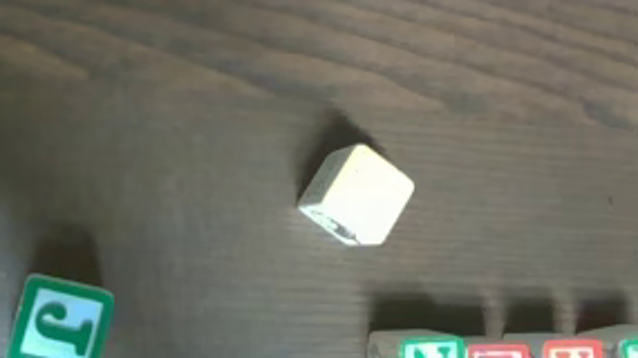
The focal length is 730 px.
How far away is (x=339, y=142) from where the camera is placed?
1.053 feet

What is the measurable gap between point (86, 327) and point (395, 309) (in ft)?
0.45

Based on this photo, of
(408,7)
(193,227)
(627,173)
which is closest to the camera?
(193,227)

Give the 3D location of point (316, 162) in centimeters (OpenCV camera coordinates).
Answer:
(-0.2, -0.7, 31.6)

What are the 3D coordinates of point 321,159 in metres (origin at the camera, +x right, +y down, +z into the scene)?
(0.000, -0.008, 0.317)

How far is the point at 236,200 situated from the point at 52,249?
0.07 metres

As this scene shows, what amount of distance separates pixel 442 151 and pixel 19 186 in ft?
0.61

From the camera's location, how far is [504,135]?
0.35m

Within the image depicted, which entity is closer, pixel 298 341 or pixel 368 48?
pixel 298 341

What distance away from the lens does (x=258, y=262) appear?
0.30 m

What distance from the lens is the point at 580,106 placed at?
0.37 m

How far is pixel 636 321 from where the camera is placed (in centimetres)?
37.0

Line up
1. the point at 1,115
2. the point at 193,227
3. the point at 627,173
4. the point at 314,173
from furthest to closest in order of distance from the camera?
the point at 627,173 > the point at 314,173 > the point at 193,227 > the point at 1,115

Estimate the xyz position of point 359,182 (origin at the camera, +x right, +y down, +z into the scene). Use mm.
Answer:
(15, 1, 289)

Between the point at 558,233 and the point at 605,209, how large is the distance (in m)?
0.03

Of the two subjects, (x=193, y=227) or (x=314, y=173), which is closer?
(x=193, y=227)

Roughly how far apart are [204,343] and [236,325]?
0.57 inches

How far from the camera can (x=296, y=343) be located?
305mm

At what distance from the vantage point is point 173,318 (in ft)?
0.94

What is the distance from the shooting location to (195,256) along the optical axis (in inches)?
11.54

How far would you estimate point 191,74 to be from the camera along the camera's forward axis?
299mm

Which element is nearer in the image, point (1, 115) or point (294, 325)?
point (1, 115)

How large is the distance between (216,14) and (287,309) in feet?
0.42
